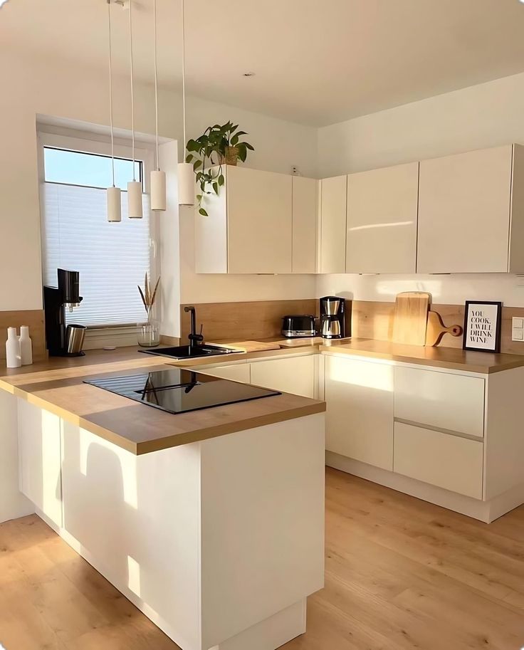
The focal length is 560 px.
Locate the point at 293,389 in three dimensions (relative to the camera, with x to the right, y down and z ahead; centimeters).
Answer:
(21, 42, 370)

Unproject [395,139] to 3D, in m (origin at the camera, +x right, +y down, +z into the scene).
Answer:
(0.96, -1.33, 4.03)

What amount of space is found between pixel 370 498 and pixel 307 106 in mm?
2694

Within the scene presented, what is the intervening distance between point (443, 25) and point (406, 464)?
2.36 meters

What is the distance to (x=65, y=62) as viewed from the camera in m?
3.22

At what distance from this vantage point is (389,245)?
369 centimetres

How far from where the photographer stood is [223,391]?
2.33 meters

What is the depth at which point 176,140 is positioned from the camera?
148 inches

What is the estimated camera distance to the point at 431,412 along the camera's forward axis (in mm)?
3207

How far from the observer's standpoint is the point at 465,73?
11.0ft

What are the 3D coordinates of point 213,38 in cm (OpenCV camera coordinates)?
(-25, -145, 285)

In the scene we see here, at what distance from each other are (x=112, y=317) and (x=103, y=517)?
5.59 ft

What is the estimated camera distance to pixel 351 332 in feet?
14.3

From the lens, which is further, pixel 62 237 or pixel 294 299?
pixel 294 299

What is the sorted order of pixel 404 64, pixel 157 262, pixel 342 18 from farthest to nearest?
pixel 157 262 → pixel 404 64 → pixel 342 18

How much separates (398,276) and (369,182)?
70 centimetres

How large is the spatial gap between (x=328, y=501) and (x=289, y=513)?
1430 mm

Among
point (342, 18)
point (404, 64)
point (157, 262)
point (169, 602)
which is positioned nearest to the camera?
point (169, 602)

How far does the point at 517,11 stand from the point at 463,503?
252 cm

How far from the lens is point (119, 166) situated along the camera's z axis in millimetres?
3740

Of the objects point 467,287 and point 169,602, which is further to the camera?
point 467,287

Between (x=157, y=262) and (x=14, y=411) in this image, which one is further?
(x=157, y=262)

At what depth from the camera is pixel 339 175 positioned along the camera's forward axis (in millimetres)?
4438
